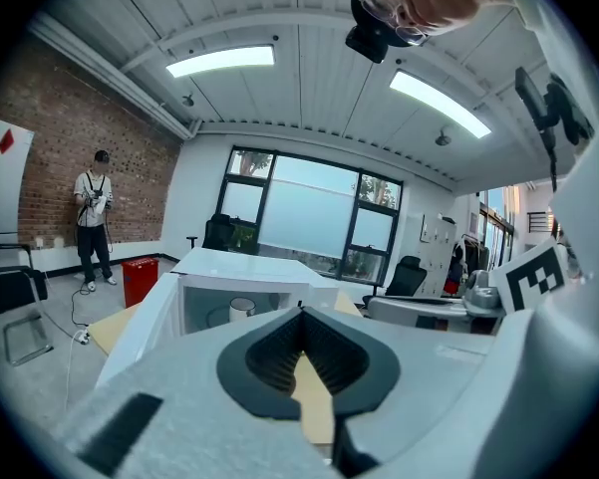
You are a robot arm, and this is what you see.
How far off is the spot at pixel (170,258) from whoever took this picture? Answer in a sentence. The distance from the camera to the spot at pixel (170,258) is 8.1 feet.
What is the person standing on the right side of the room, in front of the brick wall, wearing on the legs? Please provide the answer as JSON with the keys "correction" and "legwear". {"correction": "The person in front of the brick wall is standing on the left side of the room, not the right.", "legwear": "dark trousers"}
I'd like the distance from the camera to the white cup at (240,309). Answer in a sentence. By my estimate, the white cup at (240,309) is 1.3 feet from the camera.
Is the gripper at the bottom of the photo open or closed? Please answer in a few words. Partly open
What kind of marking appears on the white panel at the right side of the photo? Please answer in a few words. A black-and-white square marker pattern
